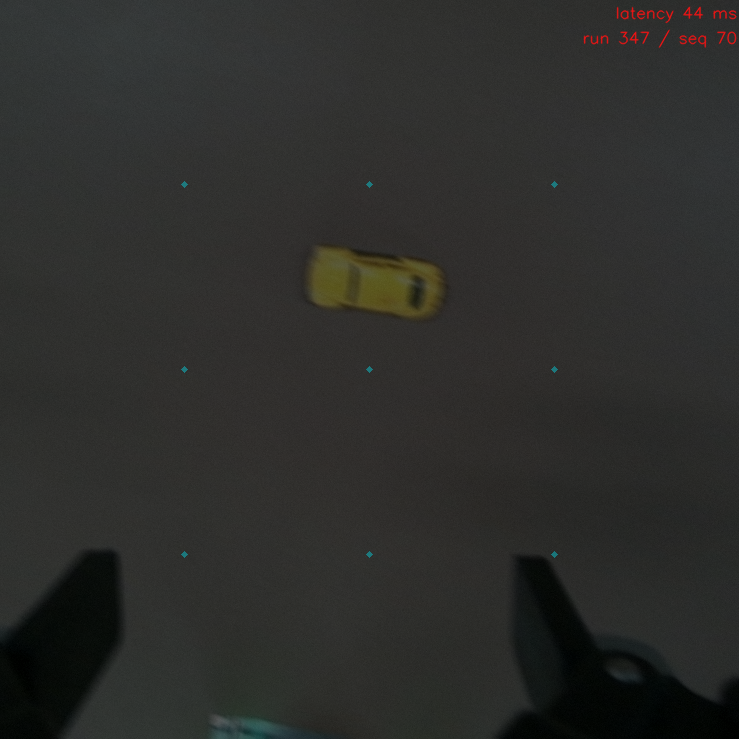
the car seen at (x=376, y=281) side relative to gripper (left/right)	right
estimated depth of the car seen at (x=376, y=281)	51.5 cm
